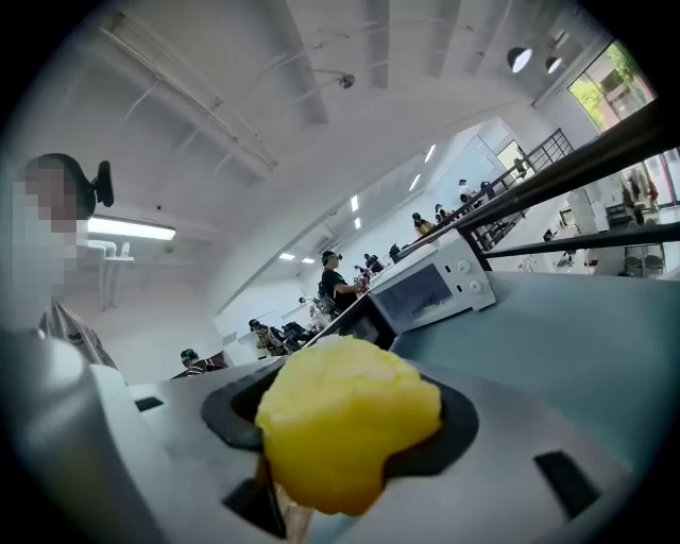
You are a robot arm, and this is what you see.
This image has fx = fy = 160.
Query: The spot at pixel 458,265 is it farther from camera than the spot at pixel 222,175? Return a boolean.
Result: false
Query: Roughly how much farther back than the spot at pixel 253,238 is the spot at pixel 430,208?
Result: 2.32 m
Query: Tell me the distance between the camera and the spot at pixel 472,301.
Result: 0.41 m
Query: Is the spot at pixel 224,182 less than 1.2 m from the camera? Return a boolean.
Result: false
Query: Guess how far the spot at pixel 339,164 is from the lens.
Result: 2.16 m
